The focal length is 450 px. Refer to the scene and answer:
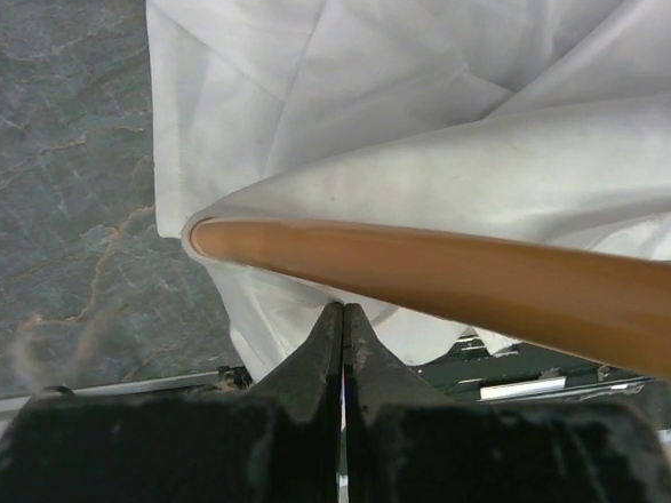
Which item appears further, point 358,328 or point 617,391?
point 617,391

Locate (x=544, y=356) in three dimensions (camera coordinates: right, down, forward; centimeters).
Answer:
(16.9, 8.5, 35.3)

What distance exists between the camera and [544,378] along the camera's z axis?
1.174ft

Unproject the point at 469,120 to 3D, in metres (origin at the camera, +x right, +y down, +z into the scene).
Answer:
(0.088, -0.086, 0.292)

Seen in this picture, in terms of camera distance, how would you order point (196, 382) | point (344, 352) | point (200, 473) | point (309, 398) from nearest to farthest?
point (200, 473)
point (309, 398)
point (344, 352)
point (196, 382)

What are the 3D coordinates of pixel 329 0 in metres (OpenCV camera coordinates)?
(-0.004, -0.158, 0.281)

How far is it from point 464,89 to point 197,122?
179mm

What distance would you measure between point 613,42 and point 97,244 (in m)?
0.376

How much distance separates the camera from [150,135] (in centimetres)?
30.6

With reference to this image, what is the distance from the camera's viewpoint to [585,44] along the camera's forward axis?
0.280 meters

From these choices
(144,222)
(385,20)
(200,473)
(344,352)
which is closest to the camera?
(200,473)

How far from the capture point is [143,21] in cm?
28.6

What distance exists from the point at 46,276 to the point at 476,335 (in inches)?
12.94

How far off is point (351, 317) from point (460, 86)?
8.75 inches

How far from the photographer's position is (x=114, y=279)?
0.334m

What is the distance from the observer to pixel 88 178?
31.4 cm

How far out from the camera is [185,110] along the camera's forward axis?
0.299m

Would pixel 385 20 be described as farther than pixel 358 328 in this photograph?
Yes

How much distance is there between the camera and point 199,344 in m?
0.349

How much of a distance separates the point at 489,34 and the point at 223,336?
285 millimetres

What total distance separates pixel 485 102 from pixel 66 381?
37.8 cm

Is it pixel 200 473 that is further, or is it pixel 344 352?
pixel 344 352

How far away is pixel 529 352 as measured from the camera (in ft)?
1.153
